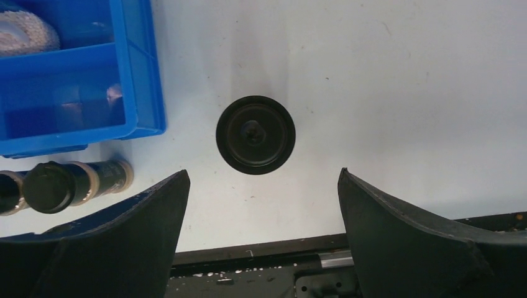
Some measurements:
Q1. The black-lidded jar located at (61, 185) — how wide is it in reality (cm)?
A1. 3.7 cm

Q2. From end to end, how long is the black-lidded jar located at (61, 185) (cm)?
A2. 10.0 cm

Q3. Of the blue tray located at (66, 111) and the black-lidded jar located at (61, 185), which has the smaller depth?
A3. the black-lidded jar

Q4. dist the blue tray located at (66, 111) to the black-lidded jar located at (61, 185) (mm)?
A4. 141 mm

